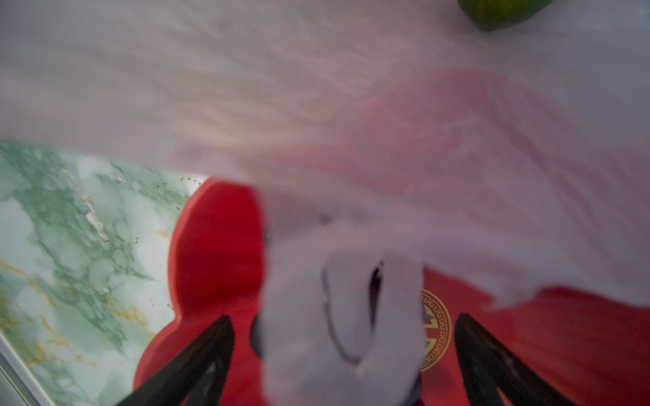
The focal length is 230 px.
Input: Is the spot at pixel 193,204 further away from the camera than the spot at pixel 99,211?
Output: no
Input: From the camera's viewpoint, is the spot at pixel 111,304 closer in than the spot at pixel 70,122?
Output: no
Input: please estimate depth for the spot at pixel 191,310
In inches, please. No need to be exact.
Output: 4
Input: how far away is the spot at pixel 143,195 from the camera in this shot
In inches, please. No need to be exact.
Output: 5
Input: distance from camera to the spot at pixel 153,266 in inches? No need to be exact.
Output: 6
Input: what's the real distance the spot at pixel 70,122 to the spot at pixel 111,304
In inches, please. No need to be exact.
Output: 4
